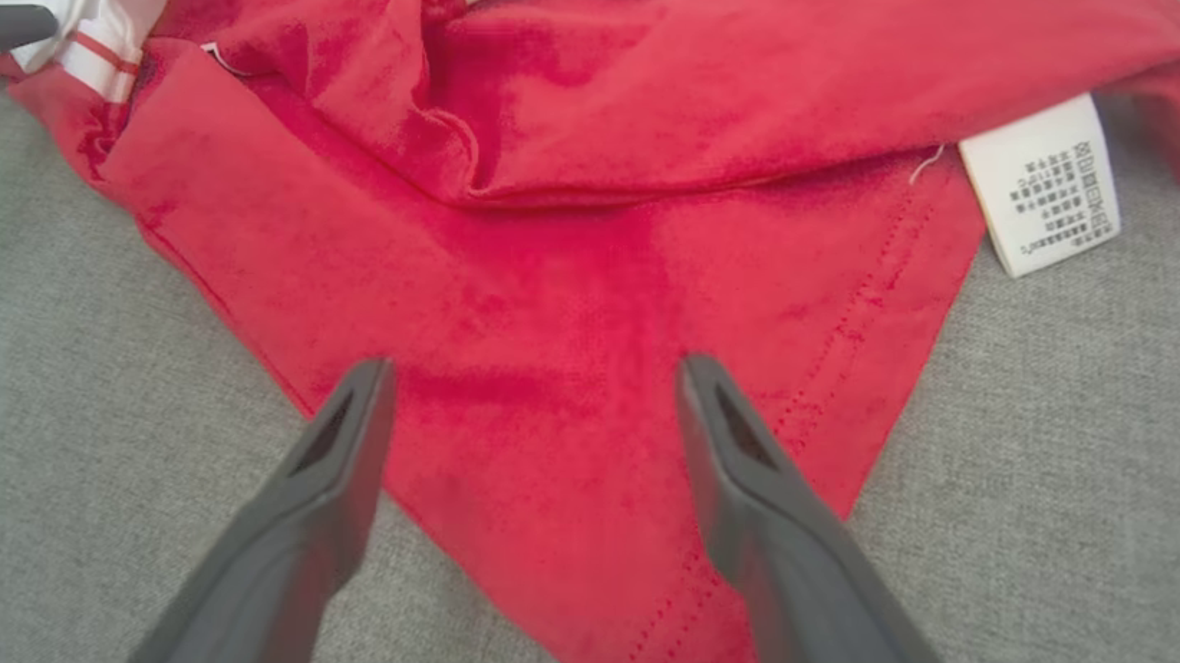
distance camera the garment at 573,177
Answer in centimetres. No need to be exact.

Around 16cm.

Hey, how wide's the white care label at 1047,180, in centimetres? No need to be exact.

3cm wide.

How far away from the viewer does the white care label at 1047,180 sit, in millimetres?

Looks like 145mm.

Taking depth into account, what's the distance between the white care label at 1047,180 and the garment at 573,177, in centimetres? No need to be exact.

Close to 10cm.

